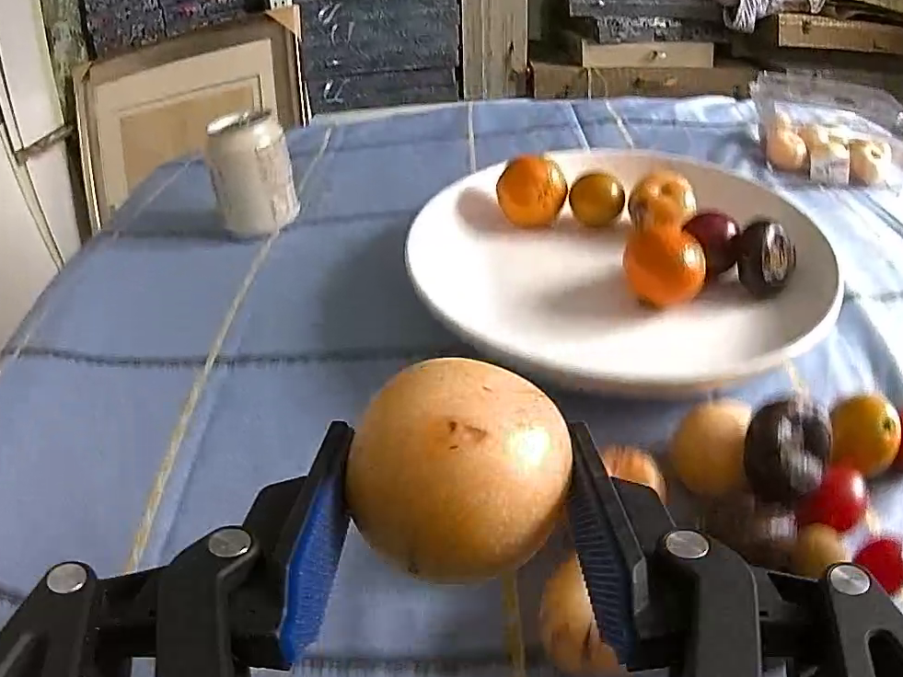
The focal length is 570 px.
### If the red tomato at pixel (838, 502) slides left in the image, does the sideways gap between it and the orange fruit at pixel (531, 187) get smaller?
Yes

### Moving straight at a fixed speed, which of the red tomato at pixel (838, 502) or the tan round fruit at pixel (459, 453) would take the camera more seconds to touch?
The red tomato

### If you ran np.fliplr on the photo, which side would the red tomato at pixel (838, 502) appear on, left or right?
Left

